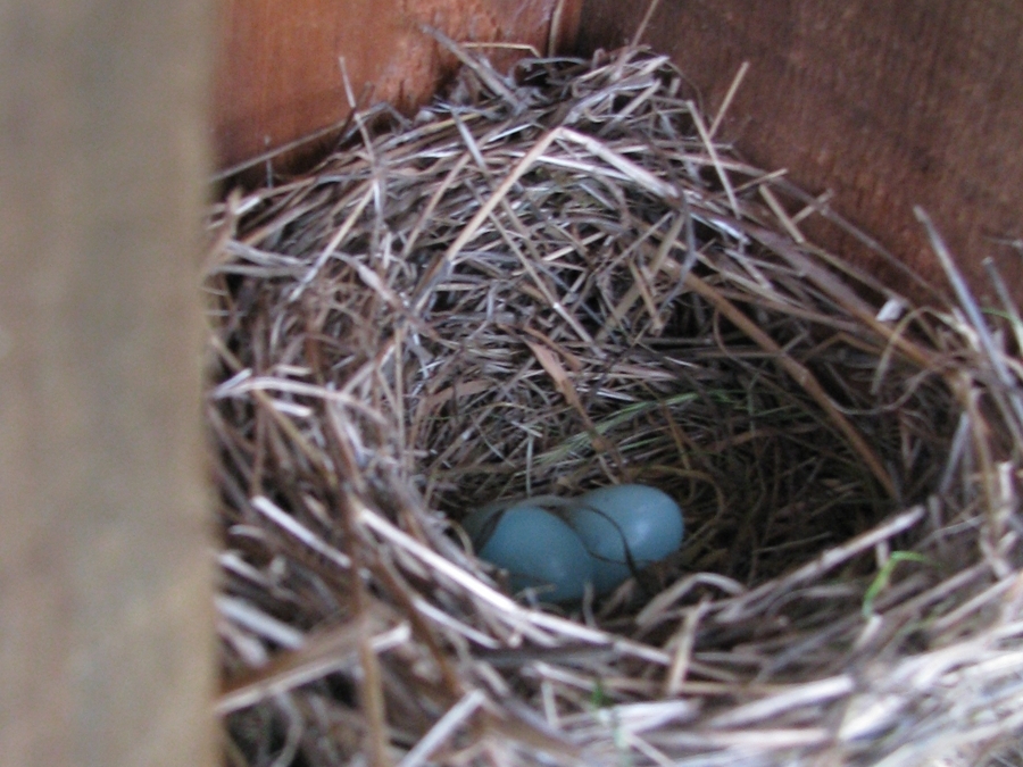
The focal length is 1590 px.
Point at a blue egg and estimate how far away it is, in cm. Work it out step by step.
Position in the image: (532, 550)
Edge pixels: (471, 514), (589, 582)
Span in the image = √((589 - 471)² + (582 - 514)²) = 136 px
Physical span ≈ 2.0 cm
Depth = focal length · physical span / span in the image = 1590 · 2.0 / 136 = 23.4 cm
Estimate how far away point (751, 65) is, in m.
0.263
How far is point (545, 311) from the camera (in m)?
0.274
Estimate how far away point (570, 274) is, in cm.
27.5
